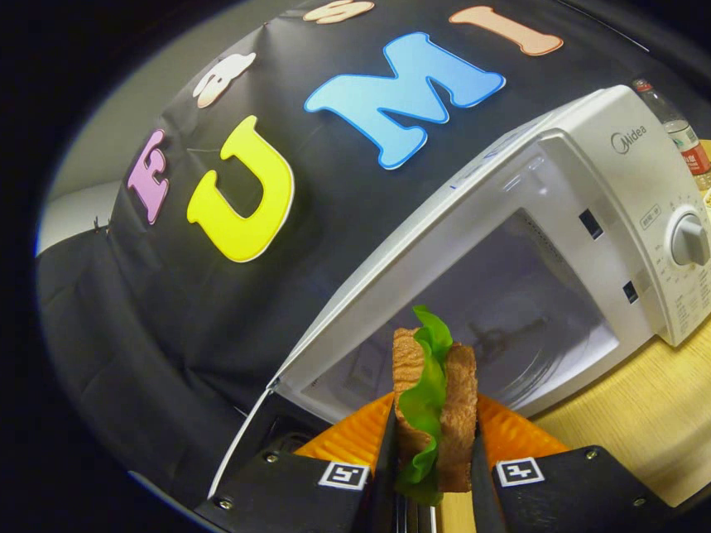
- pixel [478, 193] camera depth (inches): 5.0
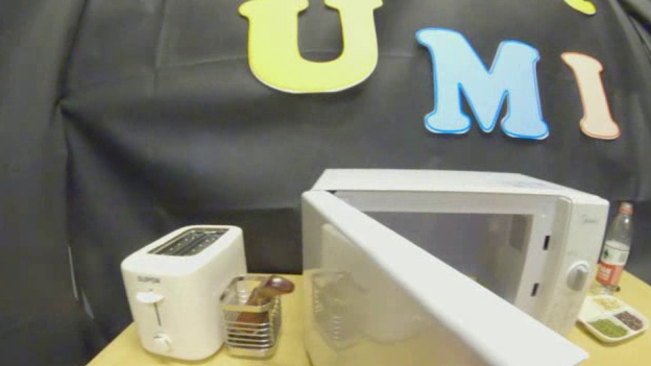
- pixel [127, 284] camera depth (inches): 15.7
